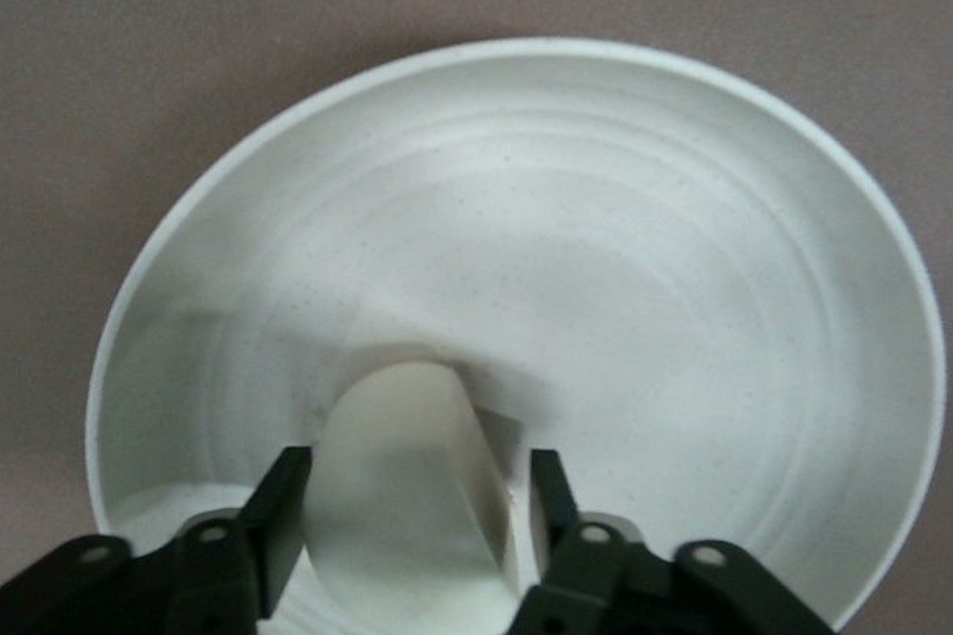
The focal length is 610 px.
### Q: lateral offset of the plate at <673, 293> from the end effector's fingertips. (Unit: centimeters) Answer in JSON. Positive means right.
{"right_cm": 6.3}

